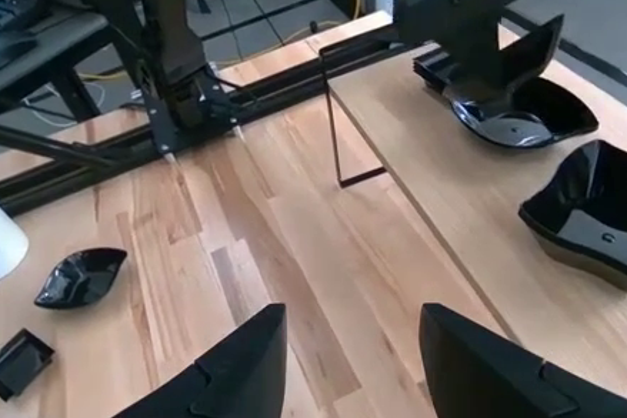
- Quick check: fingertips to the glossy black mini shaped plate at [626, 211], along the approach axis, how far?
[a] 28.7 cm
[b] 43.8 cm
[c] 67.0 cm
[d] 18.7 cm
- [d] 18.7 cm
- Is the glossy black mini shaped plate at [626, 211] found on the right side of the jaws from the camera's view?
[a] No
[b] Yes
- [b] Yes
